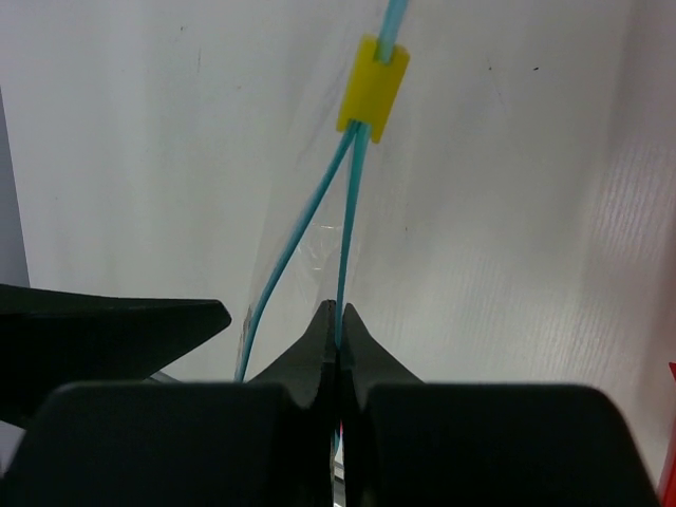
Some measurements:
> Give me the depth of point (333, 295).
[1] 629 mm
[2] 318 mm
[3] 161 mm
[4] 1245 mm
[2] 318 mm
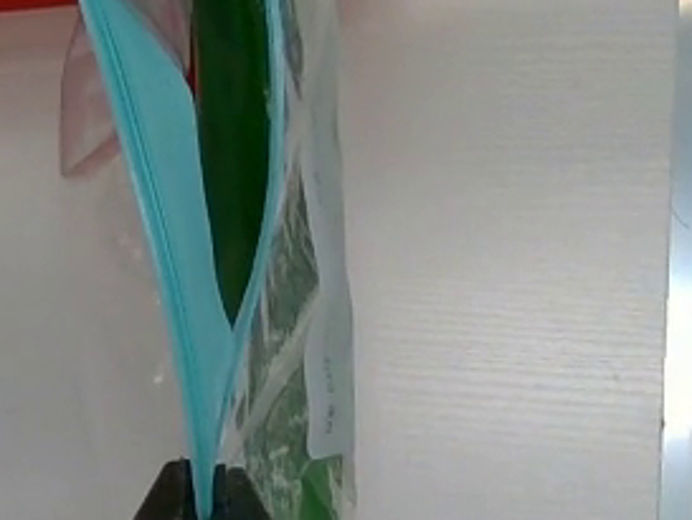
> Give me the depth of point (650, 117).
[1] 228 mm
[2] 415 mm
[2] 415 mm
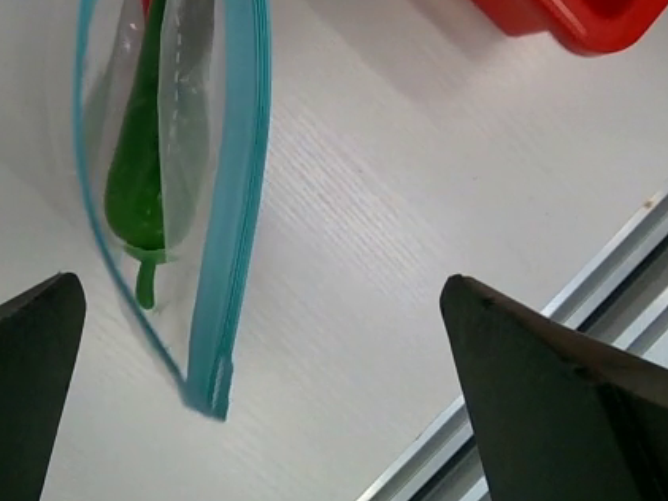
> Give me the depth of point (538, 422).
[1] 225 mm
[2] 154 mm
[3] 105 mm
[3] 105 mm
